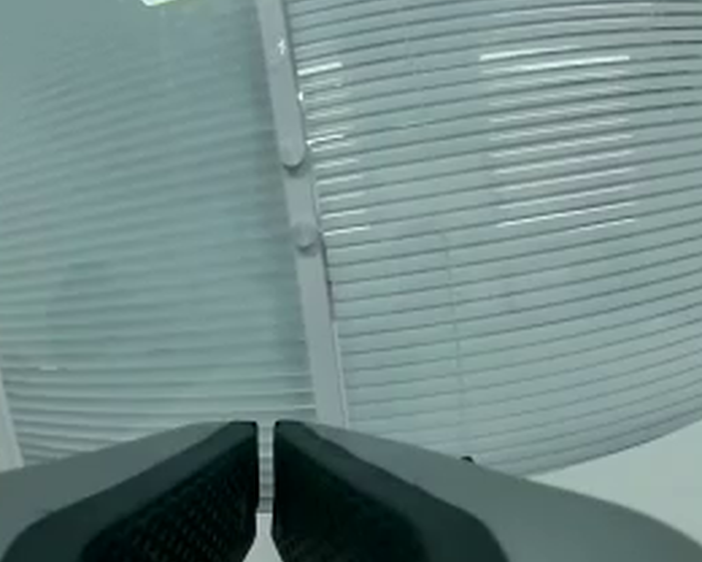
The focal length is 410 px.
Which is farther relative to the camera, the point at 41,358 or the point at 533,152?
the point at 41,358

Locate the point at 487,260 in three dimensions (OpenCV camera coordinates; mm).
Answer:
(167, -23, 501)

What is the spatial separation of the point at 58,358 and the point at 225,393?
0.29 metres

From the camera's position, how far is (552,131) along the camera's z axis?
47.9cm

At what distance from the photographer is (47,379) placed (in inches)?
21.89

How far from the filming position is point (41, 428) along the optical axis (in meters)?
0.57

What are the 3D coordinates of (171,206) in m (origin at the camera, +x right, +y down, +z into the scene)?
(-0.244, -0.100, 0.513)

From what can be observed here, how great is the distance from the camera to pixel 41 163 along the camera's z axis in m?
0.51

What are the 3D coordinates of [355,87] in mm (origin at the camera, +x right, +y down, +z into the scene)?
(11, -240, 479)

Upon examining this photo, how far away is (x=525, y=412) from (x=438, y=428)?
0.371 ft

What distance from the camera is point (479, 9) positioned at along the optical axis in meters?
0.46

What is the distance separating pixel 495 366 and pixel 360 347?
17.1 centimetres

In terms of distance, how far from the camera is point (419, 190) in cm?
49.2

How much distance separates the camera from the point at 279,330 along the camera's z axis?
0.53m

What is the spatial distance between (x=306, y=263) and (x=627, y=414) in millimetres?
481

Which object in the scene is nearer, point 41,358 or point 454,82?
point 454,82

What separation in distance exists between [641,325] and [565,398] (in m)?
0.14

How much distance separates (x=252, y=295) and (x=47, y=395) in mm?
415

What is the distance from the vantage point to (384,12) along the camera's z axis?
46.5 centimetres

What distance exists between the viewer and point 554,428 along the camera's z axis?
0.53 metres

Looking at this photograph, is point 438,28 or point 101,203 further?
point 101,203
